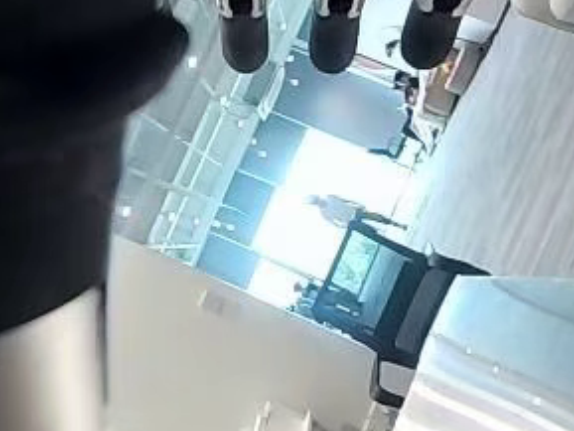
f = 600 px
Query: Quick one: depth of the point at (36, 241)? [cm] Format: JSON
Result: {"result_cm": 6.0}
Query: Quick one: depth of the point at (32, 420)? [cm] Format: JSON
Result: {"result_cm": 6.7}
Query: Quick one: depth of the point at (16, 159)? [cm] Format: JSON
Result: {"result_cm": 5.4}
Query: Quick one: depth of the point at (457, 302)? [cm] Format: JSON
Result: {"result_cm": 58.7}
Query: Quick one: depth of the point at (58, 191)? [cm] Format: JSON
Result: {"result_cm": 5.9}
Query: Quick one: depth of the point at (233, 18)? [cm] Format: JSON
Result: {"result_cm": 16.9}
